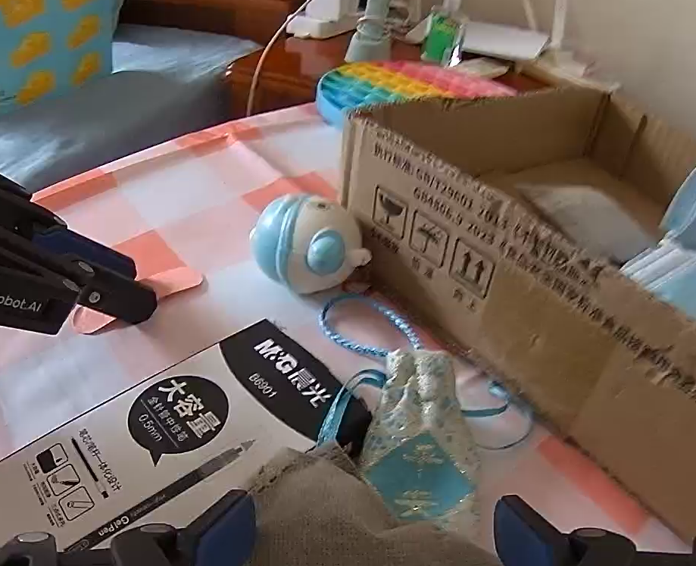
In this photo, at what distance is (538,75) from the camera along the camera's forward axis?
2.558ft

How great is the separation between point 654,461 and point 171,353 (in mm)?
202

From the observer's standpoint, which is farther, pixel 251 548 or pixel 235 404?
pixel 235 404

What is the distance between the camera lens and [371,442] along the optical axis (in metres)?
0.19

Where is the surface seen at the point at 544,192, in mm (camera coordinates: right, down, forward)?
(106, -52, 293)

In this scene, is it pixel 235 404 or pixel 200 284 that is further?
pixel 200 284

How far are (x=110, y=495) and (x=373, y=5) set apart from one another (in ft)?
2.29

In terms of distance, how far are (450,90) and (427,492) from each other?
15.85 inches

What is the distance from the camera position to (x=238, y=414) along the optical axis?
186 millimetres

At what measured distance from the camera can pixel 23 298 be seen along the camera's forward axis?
16.3cm

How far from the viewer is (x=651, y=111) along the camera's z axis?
2.801ft

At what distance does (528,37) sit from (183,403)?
32.74 inches

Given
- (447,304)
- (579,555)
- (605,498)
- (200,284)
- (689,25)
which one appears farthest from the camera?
(689,25)

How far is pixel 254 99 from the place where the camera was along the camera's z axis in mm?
694

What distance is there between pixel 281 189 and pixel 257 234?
0.09 meters

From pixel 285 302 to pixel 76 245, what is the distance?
102 mm

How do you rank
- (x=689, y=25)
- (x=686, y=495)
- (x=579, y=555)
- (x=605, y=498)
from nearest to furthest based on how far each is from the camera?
(x=579, y=555) → (x=686, y=495) → (x=605, y=498) → (x=689, y=25)

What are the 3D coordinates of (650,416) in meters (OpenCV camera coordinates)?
(0.107, 0.044, 0.174)

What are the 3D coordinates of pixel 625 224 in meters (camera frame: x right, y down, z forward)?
(0.157, -0.038, 0.293)

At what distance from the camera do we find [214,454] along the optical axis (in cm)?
17.3

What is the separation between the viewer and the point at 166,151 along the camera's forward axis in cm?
37.9

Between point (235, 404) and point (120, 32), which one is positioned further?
point (120, 32)

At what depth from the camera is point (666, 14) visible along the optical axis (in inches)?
29.60
